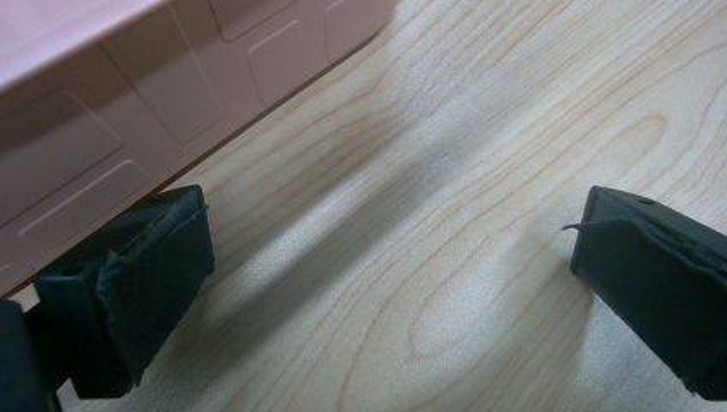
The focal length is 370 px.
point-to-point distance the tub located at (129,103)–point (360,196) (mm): 57
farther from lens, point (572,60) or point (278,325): point (572,60)
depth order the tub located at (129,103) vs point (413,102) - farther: point (413,102)
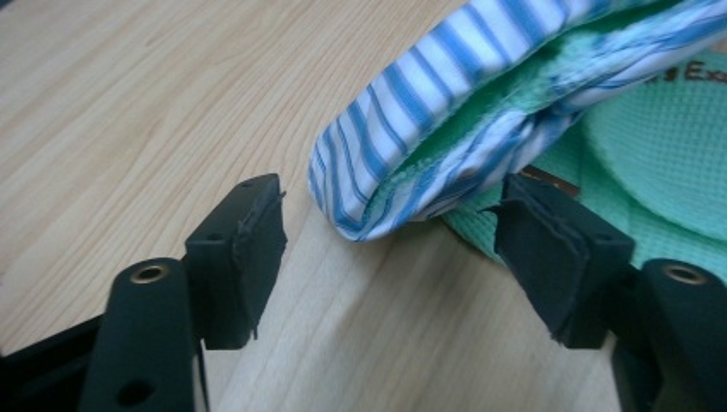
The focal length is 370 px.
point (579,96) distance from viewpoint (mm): 76
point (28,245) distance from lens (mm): 172
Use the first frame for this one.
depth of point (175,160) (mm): 95
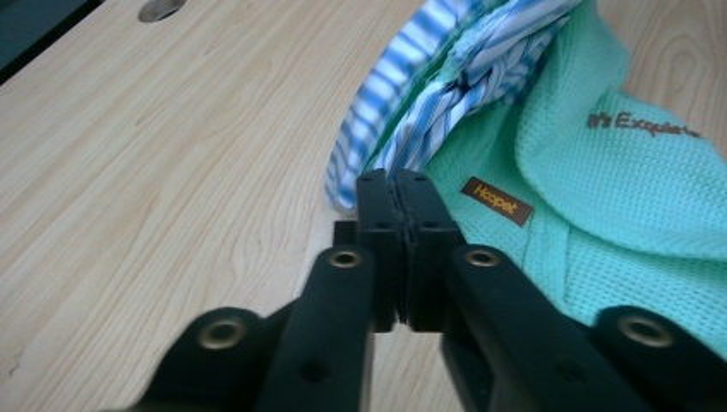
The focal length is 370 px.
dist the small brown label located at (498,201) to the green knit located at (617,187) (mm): 49
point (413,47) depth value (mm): 108
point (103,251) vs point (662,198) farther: point (103,251)
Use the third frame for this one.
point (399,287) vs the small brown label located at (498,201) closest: point (399,287)
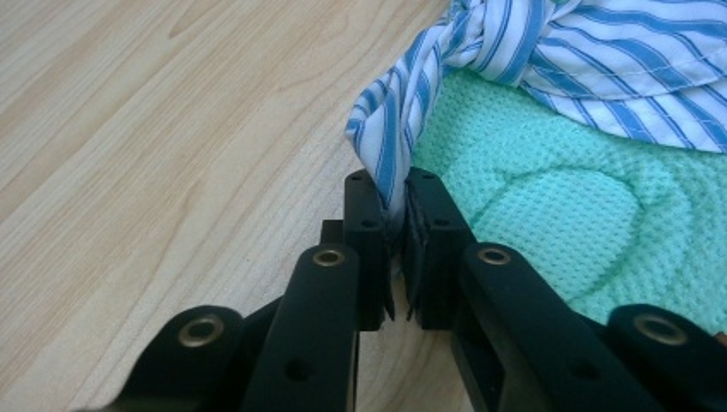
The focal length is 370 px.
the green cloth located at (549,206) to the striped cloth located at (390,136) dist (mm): 50
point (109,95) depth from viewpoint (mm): 151
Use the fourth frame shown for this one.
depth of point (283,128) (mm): 132
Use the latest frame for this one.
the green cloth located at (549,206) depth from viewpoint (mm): 102
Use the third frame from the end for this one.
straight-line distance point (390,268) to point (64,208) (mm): 163
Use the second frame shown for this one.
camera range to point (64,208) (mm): 179
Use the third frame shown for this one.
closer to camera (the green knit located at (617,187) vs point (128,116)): green knit located at (617,187)
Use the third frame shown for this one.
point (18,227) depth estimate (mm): 228
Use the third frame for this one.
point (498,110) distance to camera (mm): 180
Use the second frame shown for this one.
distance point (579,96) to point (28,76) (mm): 321
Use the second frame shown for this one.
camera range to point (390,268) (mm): 133
